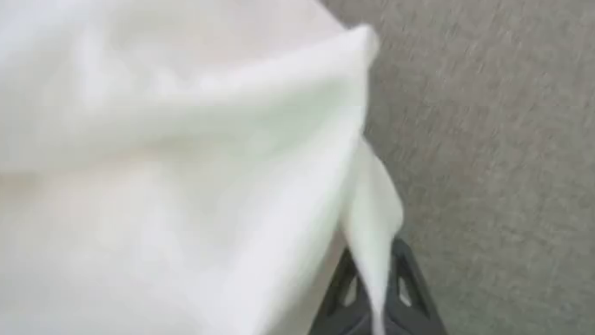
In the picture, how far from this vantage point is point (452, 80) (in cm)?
18.9

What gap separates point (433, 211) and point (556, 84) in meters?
0.088

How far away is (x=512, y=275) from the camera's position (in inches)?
6.09

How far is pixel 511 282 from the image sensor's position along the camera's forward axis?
0.505 feet

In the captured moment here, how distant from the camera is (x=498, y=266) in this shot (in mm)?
157

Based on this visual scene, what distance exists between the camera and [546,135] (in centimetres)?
17.6

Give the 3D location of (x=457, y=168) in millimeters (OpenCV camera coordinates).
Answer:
(66, 0, 173)

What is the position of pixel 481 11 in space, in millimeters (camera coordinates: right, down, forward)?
(89, -77, 203)

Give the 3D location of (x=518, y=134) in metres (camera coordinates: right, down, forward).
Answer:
(0.096, -0.015, 0.177)

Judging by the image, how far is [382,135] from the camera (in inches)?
7.11

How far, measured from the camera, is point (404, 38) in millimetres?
199

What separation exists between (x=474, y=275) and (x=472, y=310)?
0.013 m

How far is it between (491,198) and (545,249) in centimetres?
3.0

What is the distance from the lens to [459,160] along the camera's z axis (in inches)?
6.85

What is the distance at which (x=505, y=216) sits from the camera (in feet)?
0.537

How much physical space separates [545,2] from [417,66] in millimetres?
79
